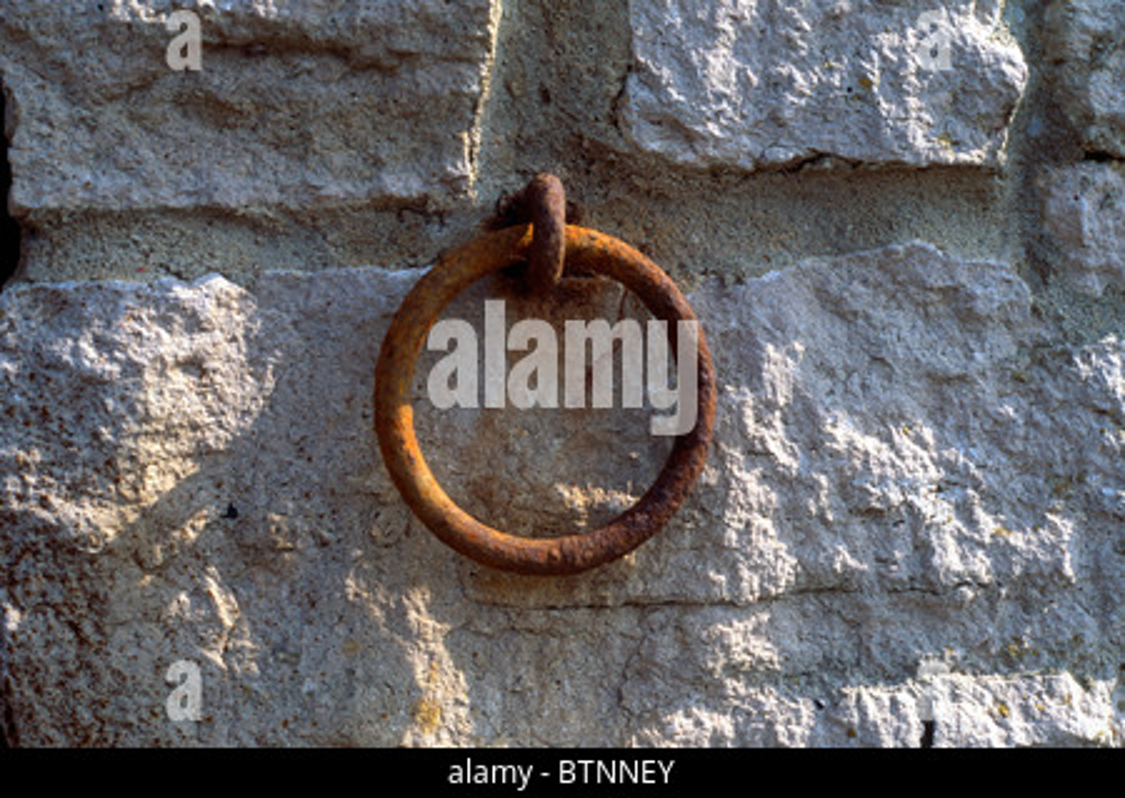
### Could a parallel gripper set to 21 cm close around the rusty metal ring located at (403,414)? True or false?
True.

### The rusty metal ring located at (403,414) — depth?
Around 51.1 cm.

